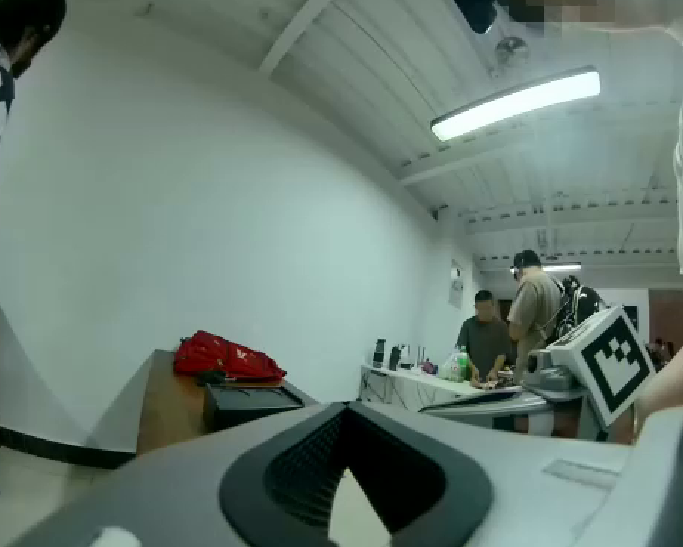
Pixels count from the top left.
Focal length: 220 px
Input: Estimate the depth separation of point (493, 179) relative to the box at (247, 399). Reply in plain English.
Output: The distance from the camera to point (493, 179) exceeds that to the box at (247, 399) by 1.73 metres.
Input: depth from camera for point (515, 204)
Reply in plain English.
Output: From where the picture was taken, point (515, 204) is about 2.50 metres away.
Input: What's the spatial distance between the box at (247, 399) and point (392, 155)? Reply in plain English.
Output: From the box at (247, 399) to point (392, 155) it is 2.56 metres.
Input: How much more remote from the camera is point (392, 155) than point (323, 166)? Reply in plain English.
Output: Point (392, 155) sits deeper in the scene than point (323, 166), by 0.59 metres.
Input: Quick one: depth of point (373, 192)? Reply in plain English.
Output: Looking through the camera, point (373, 192) is about 2.10 metres away.
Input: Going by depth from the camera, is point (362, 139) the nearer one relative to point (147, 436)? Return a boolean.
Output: false
